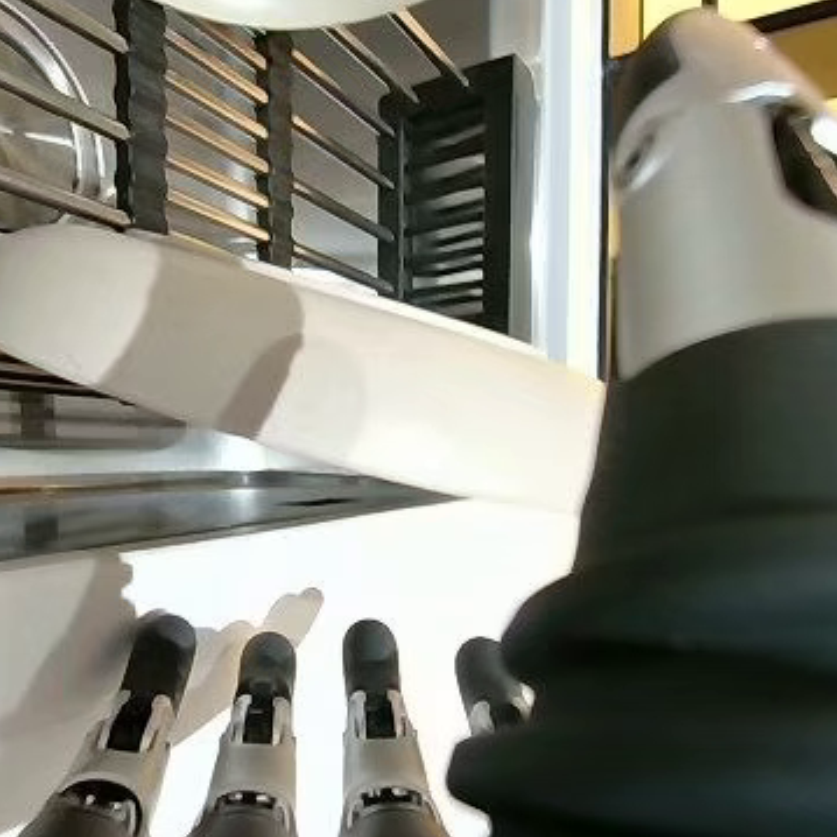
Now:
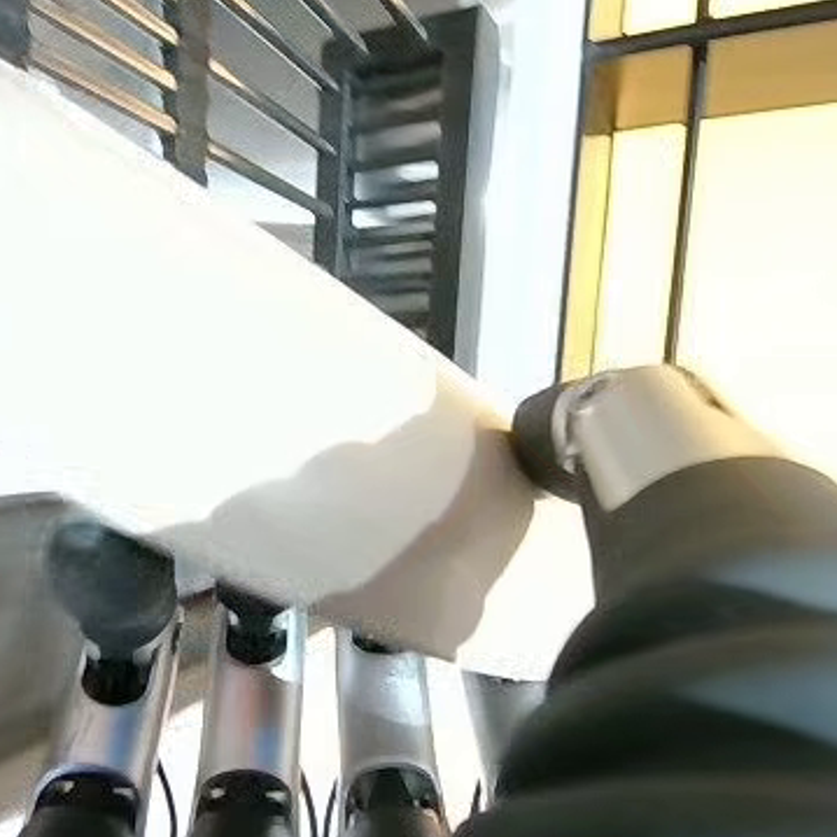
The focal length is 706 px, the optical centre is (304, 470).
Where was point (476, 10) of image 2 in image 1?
[511, 59]
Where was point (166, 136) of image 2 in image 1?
[261, 175]
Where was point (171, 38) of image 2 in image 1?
[262, 99]
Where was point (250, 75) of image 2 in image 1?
[323, 126]
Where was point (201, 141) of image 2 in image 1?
[288, 179]
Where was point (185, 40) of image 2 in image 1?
[273, 100]
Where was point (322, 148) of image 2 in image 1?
[383, 183]
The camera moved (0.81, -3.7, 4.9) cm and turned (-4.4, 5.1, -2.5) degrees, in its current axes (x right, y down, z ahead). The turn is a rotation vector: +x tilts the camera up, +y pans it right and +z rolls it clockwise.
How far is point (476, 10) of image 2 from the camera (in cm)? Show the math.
Same point in image 1: (511, 59)
Lens distortion: small
Corrected for the turn = (511, 59) rotated by (4.4, -5.1, 2.5) degrees = (472, 2)
Shift in y = 2 - 10 = -8 px, too small to triangulate
Depth by eye ≈ 33.1 cm
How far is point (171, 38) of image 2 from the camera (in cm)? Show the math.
Same point in image 1: (262, 99)
Lens distortion: small
Corrected for the turn = (262, 99) rotated by (4.4, -5.1, 2.5) degrees = (213, 20)
Shift in x = 213 - 171 = 42 px
Pixels from centre = 213 - 304 = -91 px
Depth = (focal length · move right - pixels from centre · move ahead) / shift = (706 · 0.81 - (-91) · 4.9) / 42 = (571.86 - (-445.9)) / 42 = 1017.76 / 42 = 24.2 cm
